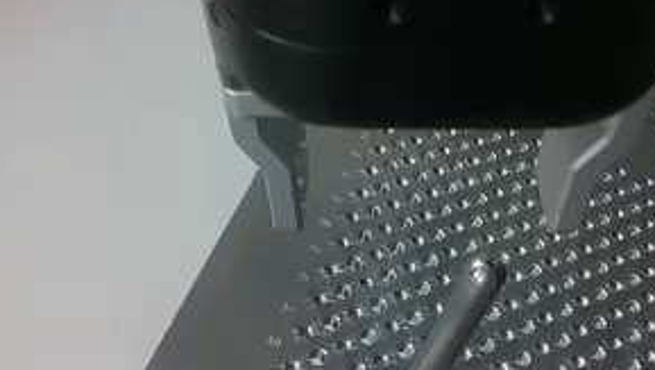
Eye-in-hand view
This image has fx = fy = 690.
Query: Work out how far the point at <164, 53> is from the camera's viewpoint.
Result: 47.6 centimeters
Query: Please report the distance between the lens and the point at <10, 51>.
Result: 45.0 centimeters
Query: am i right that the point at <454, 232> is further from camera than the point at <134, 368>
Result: yes
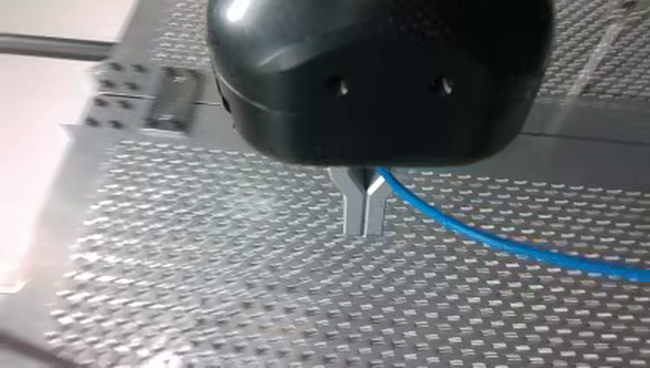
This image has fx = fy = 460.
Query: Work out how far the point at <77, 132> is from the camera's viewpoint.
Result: 53.8 centimeters
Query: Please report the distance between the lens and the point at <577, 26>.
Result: 63.8 centimeters
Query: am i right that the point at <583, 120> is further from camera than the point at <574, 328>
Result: yes
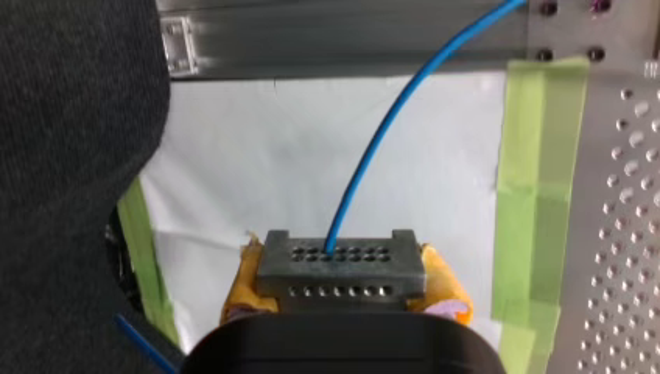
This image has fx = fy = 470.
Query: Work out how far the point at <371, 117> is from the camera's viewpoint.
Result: 37.7 centimeters
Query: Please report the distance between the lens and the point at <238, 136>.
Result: 43.9 centimeters
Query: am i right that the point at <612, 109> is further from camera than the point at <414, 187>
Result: no
